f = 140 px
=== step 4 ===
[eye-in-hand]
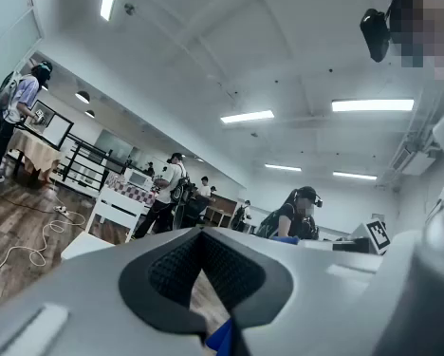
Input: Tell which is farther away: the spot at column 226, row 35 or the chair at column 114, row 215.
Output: the spot at column 226, row 35
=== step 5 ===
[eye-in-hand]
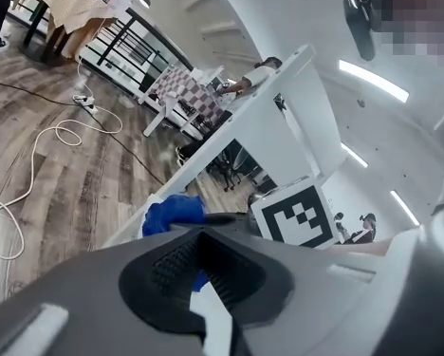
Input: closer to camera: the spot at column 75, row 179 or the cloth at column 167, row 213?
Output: the cloth at column 167, row 213
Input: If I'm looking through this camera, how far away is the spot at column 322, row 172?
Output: 0.39 m
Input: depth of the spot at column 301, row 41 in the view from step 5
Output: 2.20 m
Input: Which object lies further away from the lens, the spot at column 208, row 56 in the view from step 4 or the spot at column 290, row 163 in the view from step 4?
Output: the spot at column 290, row 163 in the view from step 4
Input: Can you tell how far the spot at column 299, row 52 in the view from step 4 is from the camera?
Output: 1.73 m
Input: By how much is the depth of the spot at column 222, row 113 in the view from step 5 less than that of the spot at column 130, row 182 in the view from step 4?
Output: 0.62 m
